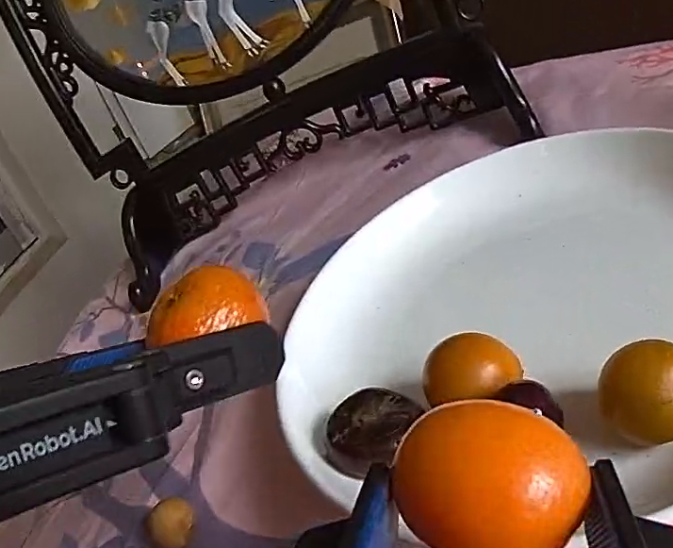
Does the spot at pixel x=545, y=434 lie farther from the camera than the spot at pixel x=453, y=245? No.
For this image, determine the depth of the smooth orange seen at x=492, y=487. Roughly 9.8 centimetres.
Is it the spot at pixel x=478, y=346 or the spot at pixel x=55, y=300 that's farther from the camera? The spot at pixel x=55, y=300.
the depth at the spot at pixel x=507, y=101? Roughly 42.4 centimetres.
